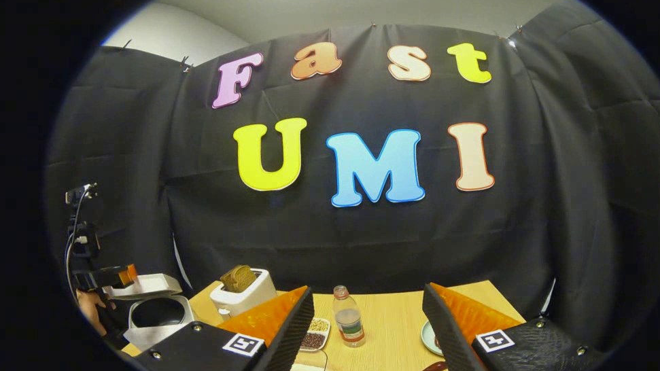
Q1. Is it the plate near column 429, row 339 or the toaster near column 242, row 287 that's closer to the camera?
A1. plate

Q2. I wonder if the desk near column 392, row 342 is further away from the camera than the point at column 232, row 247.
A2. no

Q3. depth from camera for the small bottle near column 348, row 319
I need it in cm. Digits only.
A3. 39.3

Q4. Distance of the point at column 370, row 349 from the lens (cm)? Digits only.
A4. 38.4

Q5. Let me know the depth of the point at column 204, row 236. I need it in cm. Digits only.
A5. 89.9

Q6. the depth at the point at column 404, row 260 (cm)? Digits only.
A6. 74.3

